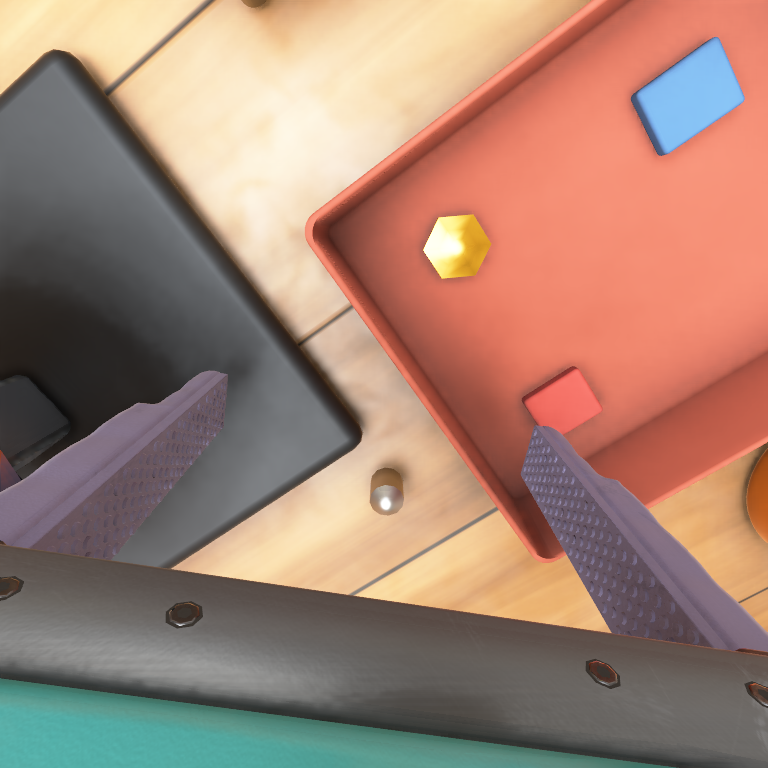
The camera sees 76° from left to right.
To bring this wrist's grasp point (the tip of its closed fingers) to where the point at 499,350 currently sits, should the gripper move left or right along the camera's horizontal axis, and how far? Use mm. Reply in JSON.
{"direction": "right", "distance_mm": 61}

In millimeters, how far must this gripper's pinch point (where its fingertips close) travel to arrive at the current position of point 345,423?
43

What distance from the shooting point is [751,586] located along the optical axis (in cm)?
29.4

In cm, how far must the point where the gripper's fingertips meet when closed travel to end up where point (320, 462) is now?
5.8

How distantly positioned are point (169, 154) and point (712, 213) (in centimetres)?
25.4

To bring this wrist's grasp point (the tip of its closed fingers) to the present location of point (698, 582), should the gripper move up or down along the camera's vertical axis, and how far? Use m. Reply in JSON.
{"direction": "down", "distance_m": 0.029}

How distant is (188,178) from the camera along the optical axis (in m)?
0.229

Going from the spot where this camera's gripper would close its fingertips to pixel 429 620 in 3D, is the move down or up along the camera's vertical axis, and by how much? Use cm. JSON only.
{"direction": "down", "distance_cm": 1.7}

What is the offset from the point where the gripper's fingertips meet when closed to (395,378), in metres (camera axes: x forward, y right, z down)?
(0.049, 0.008, -0.021)

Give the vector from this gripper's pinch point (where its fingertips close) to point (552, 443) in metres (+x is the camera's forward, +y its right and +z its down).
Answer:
(-0.019, 0.067, 0.005)

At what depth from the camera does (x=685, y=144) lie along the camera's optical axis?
0.726ft

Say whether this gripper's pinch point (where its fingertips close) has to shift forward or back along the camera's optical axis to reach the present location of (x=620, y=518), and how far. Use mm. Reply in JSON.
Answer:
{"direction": "back", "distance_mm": 69}

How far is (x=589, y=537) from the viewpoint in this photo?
147 mm

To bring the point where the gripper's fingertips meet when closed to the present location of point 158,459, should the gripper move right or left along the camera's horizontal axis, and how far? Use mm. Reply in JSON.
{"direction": "left", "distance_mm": 62}

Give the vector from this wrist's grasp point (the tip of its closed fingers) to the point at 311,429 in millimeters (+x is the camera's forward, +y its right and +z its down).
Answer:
(38, -34, 5)

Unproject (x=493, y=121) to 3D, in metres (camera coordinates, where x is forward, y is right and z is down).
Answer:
(0.218, 0.049, -0.117)

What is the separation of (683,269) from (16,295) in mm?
316

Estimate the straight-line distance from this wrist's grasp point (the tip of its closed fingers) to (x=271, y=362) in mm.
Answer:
66

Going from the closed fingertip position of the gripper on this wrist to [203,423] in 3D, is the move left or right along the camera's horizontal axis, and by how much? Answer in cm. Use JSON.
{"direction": "left", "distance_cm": 6.4}

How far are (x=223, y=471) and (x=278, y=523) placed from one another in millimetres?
51
